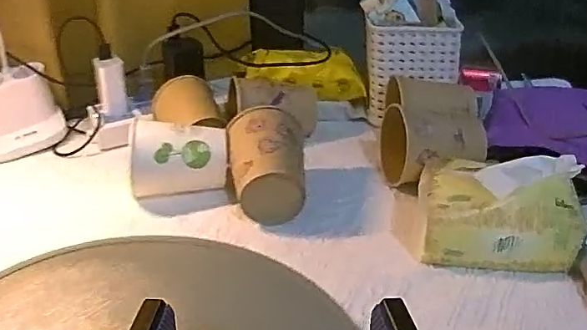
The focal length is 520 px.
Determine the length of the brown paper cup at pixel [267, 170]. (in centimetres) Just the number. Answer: 10.3
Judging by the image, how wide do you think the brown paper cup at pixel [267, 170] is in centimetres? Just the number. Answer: 5.9
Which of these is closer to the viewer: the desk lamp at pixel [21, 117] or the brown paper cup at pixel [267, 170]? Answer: brown paper cup
